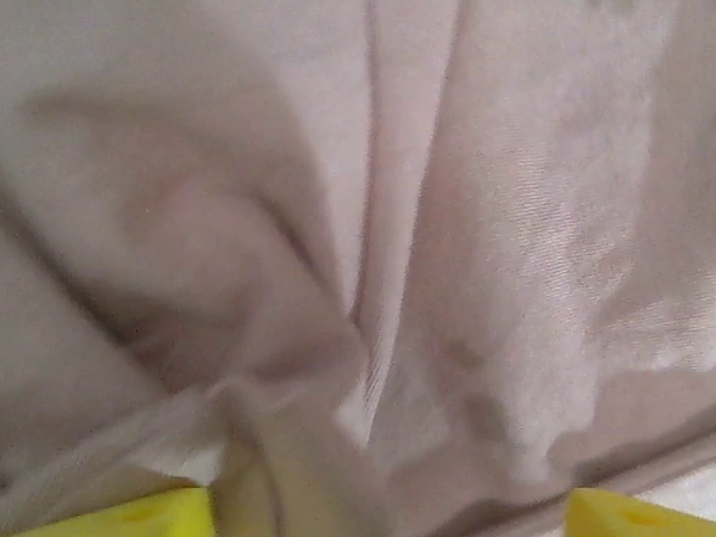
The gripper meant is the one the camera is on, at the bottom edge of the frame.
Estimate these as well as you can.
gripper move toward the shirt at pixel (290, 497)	left: 15 millimetres, up: 9 millimetres and back: 4 millimetres
